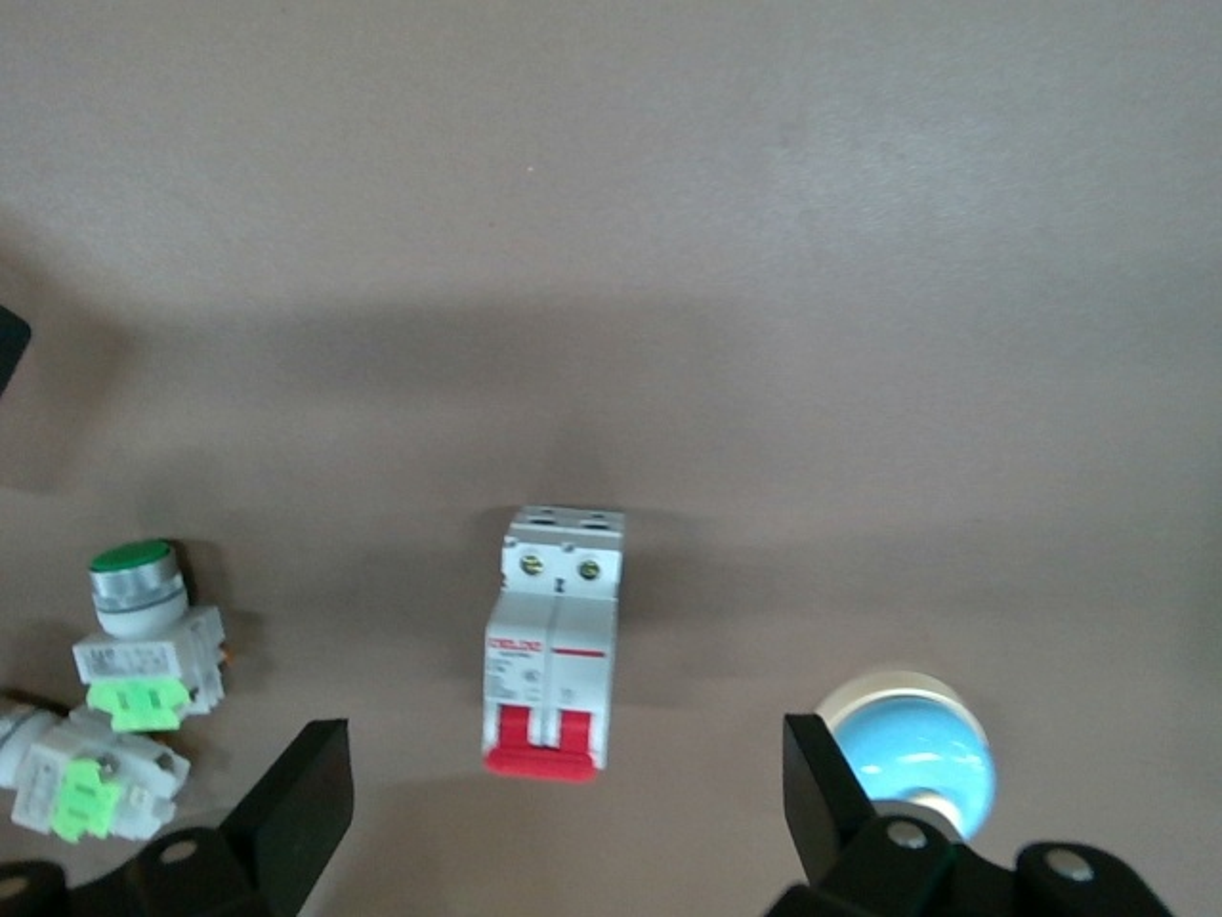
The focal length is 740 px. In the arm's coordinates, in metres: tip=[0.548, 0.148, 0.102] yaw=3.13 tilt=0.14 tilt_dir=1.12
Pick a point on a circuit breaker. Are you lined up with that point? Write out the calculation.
Circuit breaker: pixel (556, 640)
Where the gripper would land: (586, 625)
Gap right in the image ~ -0.008 m
Gap up in the image ~ -0.003 m
Image right, in the arm's axes = (cos(yaw), sin(yaw)) = (cos(3.13), sin(3.13)) = (-1.000, 0.012)
Image up, in the arm's axes = (-sin(yaw), cos(yaw)) = (-0.012, -1.000)
Move = gap right * image right + gap up * image up = -0.008 * (-1.000, 0.012) + (-0.003) * (-0.012, -1.000) = (0.008, 0.003) m
Target = tip + move = (0.548, 0.148) + (0.008, 0.003) = (0.556, 0.151) m
Length of the move = sqrt(0.008**2 + 0.003**2) = 0.009 m
Lined up (within 0.02 m)? 0.009 < 0.02, so yes
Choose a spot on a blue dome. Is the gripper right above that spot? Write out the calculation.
Blue dome: pixel (919, 747)
Where the gripper would land: (586, 625)
Gap right in the image ~ 0.112 m
Gap up in the image ~ -0.061 m
Image right, in the arm's axes = (cos(yaw), sin(yaw)) = (cos(3.13), sin(3.13)) = (-1.000, 0.012)
Image up, in the arm's axes = (-sin(yaw), cos(yaw)) = (-0.012, -1.000)
Move = gap right * image right + gap up * image up = 0.112 * (-1.000, 0.012) + (-0.061) * (-0.012, -1.000) = (-0.111, 0.062) m
Target = tip + move = (0.548, 0.148) + (-0.111, 0.062) = (0.437, 0.210) m
Length of the move = sqrt((-0.111)**2 + 0.062**2) = 0.127 m
Lined up (within 0.02 m)? 0.127 >= 0.02, so no
